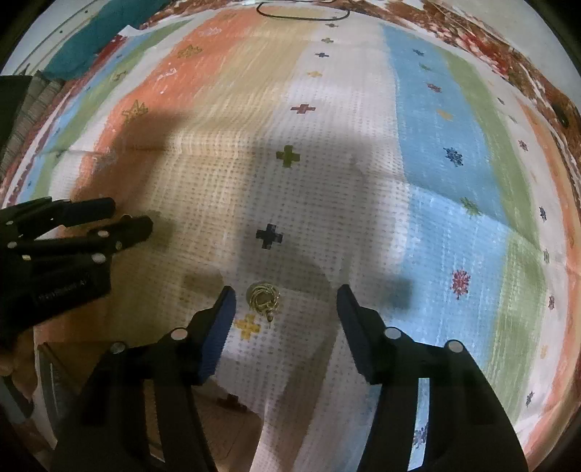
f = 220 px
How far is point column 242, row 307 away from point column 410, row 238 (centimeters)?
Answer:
11.2 centimeters
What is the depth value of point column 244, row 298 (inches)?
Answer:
5.0 inches
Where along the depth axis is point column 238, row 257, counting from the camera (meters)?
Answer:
0.134 meters
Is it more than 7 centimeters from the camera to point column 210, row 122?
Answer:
yes
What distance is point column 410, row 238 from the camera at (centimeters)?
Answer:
12.7 centimeters
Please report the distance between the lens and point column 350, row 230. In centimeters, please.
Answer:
13.2 centimeters
